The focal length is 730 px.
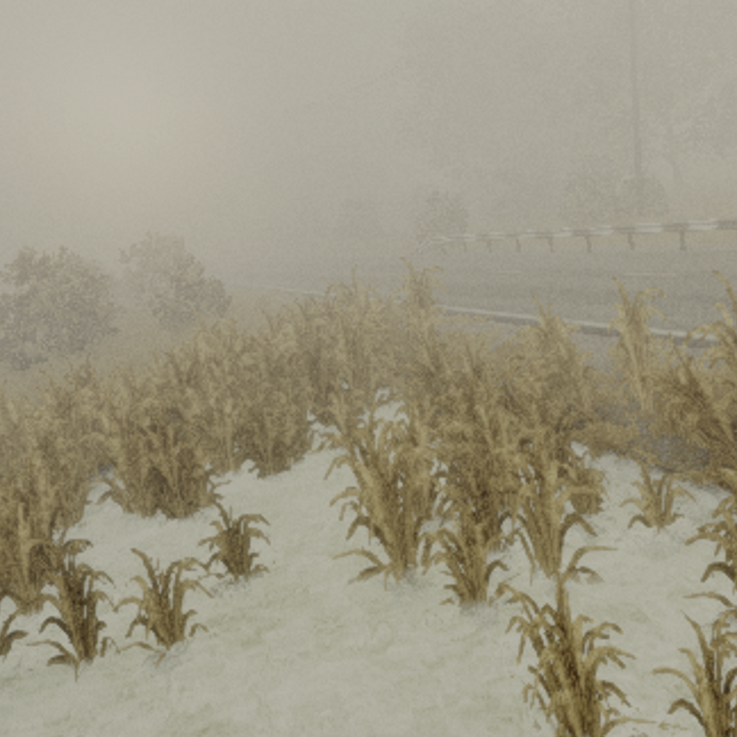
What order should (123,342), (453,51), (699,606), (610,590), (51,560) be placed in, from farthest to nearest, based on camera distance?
(453,51) → (123,342) → (51,560) → (610,590) → (699,606)

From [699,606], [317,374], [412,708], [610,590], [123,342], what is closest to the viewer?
[412,708]

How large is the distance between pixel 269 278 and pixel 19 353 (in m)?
15.2

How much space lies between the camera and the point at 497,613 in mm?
6755

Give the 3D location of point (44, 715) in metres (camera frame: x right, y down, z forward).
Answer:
(-2.96, 3.13, 7.07)

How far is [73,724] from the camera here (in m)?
6.90

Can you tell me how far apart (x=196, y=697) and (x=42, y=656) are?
202 centimetres

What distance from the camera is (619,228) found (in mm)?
22960

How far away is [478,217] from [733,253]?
34.8m

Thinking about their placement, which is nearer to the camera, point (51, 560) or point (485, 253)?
point (51, 560)

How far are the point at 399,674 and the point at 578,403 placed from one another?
179 inches

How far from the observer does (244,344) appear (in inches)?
516

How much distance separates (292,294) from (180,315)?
16.2 ft

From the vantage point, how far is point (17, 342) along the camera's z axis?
75.2 feet

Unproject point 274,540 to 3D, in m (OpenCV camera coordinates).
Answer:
(-1.21, 2.14, 9.60)

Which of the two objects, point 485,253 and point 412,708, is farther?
point 485,253

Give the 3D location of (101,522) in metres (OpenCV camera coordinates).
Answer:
(-3.82, 2.13, 10.74)

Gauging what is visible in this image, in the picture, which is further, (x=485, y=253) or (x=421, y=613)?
(x=485, y=253)

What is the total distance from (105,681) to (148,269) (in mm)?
27727

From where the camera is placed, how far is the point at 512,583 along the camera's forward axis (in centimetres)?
783
